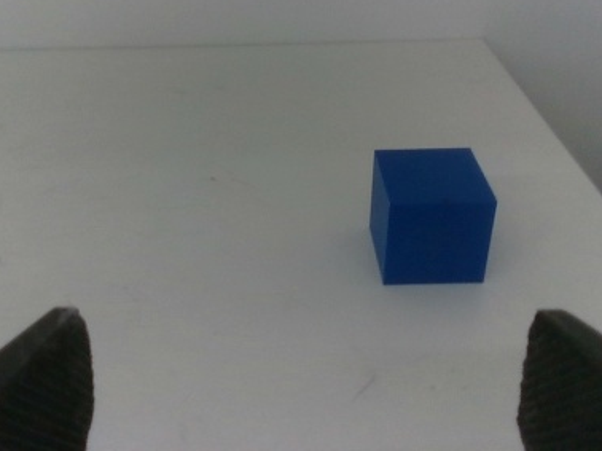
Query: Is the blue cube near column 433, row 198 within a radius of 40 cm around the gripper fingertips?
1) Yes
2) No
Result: 1) Yes
